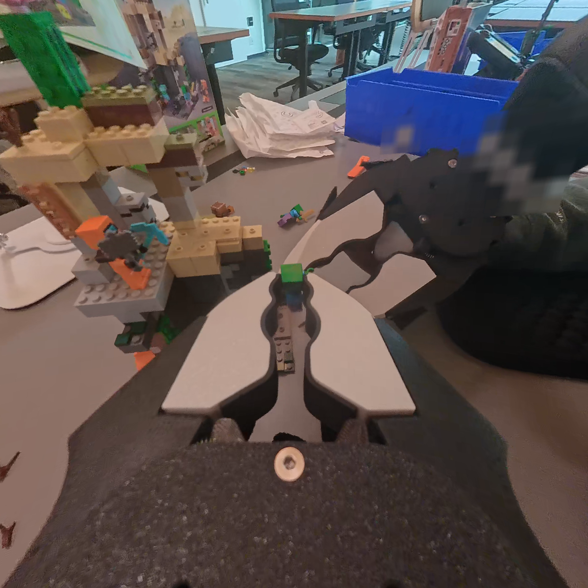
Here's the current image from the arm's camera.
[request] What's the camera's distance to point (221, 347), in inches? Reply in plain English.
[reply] That's 3.2 inches.
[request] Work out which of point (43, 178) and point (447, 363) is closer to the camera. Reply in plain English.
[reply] The nearer one is point (43, 178).
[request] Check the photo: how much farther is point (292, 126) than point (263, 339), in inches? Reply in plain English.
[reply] Looks like 16.9 inches.
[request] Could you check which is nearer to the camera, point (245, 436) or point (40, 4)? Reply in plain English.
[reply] Point (245, 436) is in front.
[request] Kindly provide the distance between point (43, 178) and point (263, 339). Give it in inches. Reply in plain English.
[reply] Roughly 5.5 inches in a straight line.
